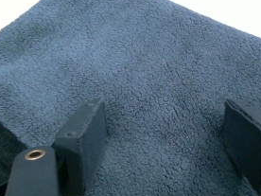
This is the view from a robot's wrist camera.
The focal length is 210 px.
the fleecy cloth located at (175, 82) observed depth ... 4.1 in
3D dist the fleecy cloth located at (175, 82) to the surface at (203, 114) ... 0.8 in
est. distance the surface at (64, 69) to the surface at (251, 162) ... 3.9 in
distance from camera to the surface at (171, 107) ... 3.9 in
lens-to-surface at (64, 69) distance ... 4.5 in
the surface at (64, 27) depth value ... 5.4 in
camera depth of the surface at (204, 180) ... 3.3 in
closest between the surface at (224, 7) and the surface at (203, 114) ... the surface at (203, 114)
